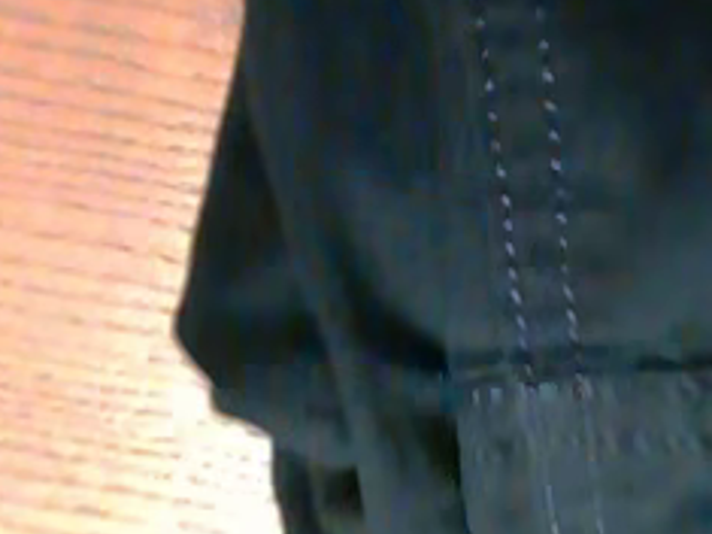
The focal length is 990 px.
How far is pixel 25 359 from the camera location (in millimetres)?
180

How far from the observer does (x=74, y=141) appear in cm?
16.5

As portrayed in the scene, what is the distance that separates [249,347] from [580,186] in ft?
0.196

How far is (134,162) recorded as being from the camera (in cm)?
16.4

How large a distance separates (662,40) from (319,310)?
65 millimetres

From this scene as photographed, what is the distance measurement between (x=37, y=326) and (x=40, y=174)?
2.7 centimetres

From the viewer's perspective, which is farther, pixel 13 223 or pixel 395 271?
pixel 13 223

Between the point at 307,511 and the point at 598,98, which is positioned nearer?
the point at 598,98

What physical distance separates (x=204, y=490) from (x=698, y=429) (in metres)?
0.089

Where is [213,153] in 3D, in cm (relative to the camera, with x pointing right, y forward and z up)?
(-2.1, 16.0, 1.7)

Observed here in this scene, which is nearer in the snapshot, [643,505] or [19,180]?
[643,505]

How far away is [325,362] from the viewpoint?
0.519ft

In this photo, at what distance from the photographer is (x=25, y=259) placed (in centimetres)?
17.4

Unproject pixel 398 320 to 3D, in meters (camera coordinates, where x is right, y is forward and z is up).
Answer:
(0.007, 0.152, -0.008)

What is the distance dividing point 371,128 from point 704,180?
0.048m

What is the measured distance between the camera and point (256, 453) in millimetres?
176

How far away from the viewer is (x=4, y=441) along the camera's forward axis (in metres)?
0.187

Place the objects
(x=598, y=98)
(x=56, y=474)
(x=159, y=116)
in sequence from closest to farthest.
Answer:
(x=598, y=98) < (x=159, y=116) < (x=56, y=474)

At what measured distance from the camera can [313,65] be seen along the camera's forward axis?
0.145 m

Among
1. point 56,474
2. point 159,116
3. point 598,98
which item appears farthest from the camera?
point 56,474

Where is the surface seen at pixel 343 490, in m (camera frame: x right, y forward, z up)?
(-0.002, 0.168, -0.038)

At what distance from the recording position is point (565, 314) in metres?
0.143

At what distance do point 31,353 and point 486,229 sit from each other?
0.086 m
